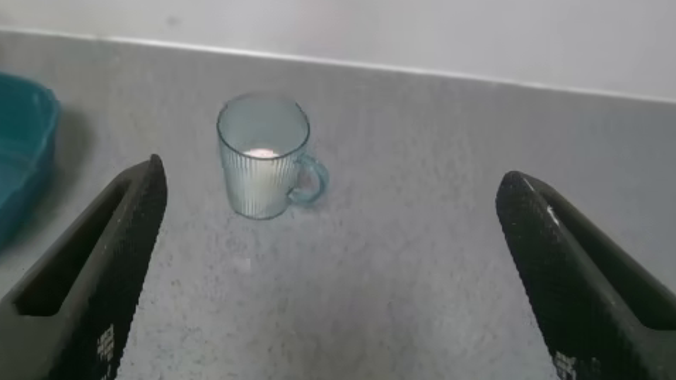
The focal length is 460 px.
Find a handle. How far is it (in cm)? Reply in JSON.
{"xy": [303, 197], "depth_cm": 49.6}
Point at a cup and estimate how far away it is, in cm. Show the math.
Position in the image: (262, 120)
Edges: (248, 95), (285, 207)
Span in pixels = sqrt((285 - 248)^2 + (207 - 95)^2) = 118 px
Actual span ≈ 11.9 cm
Distance = focal length * actual span / span in pixels = 460 * 11.9 / 118 = 46.4 cm
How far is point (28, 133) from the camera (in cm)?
49.1
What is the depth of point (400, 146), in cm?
56.7
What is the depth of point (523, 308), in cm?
45.5
